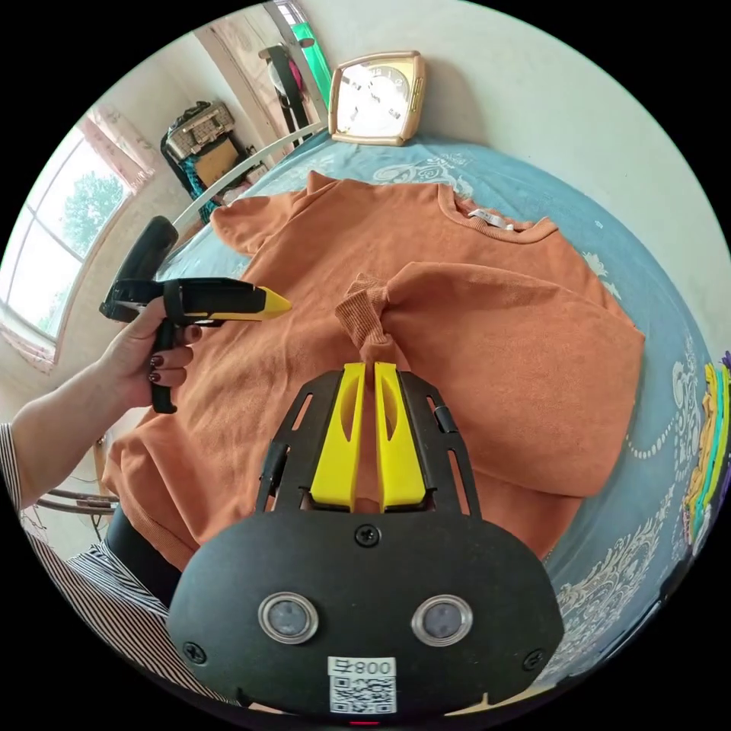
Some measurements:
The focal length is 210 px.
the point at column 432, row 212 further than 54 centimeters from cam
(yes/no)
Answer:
no
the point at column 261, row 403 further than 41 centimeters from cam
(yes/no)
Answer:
no
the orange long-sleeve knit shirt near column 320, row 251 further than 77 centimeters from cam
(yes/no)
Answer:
no
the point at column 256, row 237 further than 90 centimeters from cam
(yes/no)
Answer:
no
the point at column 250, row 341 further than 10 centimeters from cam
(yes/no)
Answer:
yes
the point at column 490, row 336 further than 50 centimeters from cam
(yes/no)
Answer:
no
